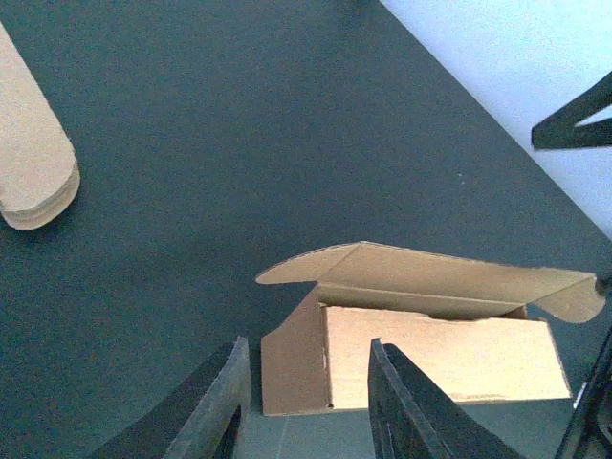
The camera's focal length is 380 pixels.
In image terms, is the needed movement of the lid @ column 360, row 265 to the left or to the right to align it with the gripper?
left
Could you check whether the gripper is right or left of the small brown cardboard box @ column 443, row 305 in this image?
left
